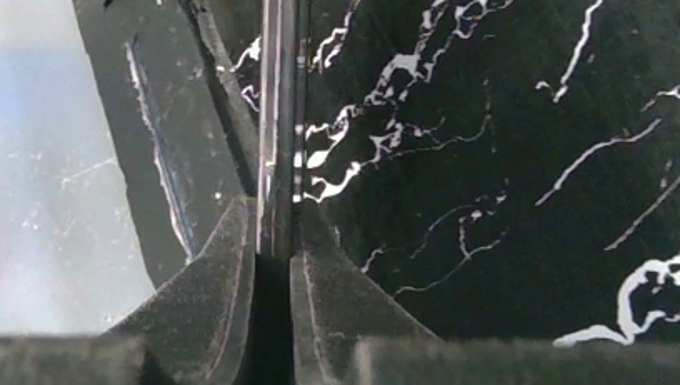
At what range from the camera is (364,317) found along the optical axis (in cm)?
8.7

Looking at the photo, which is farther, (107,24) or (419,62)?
(107,24)

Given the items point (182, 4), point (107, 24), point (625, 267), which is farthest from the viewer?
point (107, 24)

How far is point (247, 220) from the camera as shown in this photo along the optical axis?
0.12 metres

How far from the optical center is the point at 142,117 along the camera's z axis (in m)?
0.49

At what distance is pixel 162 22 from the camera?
0.47m

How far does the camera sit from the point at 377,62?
330 mm

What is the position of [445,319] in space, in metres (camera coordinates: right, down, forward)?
(0.043, 0.051, 0.310)

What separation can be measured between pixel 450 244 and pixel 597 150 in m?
0.07

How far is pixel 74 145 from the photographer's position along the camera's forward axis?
1.876ft

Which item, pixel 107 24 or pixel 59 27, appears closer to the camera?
pixel 107 24

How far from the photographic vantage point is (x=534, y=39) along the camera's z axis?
0.893 ft

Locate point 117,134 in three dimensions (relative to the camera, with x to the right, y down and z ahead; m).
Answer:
(-0.163, -0.043, 0.515)

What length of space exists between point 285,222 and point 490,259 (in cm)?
19.1

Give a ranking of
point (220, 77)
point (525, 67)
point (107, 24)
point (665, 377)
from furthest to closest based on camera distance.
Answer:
point (107, 24), point (220, 77), point (525, 67), point (665, 377)

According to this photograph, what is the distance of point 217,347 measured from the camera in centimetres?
7.5

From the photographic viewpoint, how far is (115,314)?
526 millimetres

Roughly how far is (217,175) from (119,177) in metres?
0.13

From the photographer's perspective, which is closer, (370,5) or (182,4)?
(370,5)

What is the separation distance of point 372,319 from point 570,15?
20.7 centimetres

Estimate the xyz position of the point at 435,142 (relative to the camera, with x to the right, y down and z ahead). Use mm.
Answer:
(40, -22, 309)

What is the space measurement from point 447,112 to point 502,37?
39mm

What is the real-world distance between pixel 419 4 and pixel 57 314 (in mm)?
441
